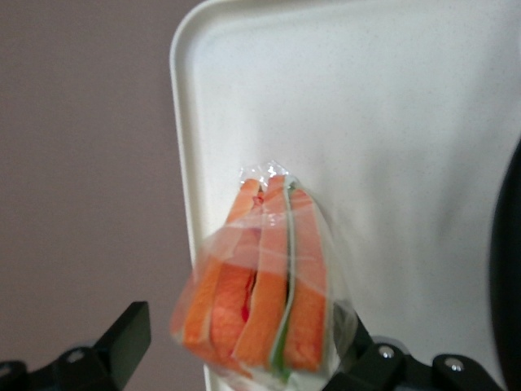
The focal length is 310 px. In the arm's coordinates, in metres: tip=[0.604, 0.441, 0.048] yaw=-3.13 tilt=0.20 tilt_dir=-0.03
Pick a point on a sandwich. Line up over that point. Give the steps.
Sandwich: pixel (259, 300)
Going straight down, the gripper lands at: (244, 303)
Error right in the image ≈ 0.015 m
Error up in the image ≈ 0.018 m
Image right, in the arm's axes = (cos(yaw), sin(yaw)) = (cos(-3.13), sin(-3.13)) = (-1.000, -0.012)
Image up, in the arm's axes = (-sin(yaw), cos(yaw)) = (0.012, -1.000)
Move = error right * image right + error up * image up = 0.015 * (-1.000, -0.012) + 0.018 * (0.012, -1.000) = (-0.015, -0.018) m
New position = tip + move = (0.604, 0.441) + (-0.015, -0.018) = (0.589, 0.423) m
Distance to move = sqrt((-0.015)^2 + (-0.018)^2) = 0.023 m
Lined up before moving (within 0.02 m)? 0.023 >= 0.02, so no
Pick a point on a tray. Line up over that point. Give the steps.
Tray: pixel (390, 129)
Going straight down, the gripper lands at: (244, 303)
Error right in the image ≈ 0.075 m
Error up in the image ≈ 0.085 m
Image right, in the arm's axes = (cos(yaw), sin(yaw)) = (cos(-3.13), sin(-3.13)) = (-1.000, -0.012)
Image up, in the arm's axes = (-sin(yaw), cos(yaw)) = (0.012, -1.000)
Move = error right * image right + error up * image up = 0.075 * (-1.000, -0.012) + 0.085 * (0.012, -1.000) = (-0.074, -0.086) m
New position = tip + move = (0.604, 0.441) + (-0.074, -0.086) = (0.530, 0.355) m
Distance to move = sqrt((-0.074)^2 + (-0.086)^2) = 0.113 m
Lined up before moving (within 0.02 m)? 0.113 >= 0.02, so no
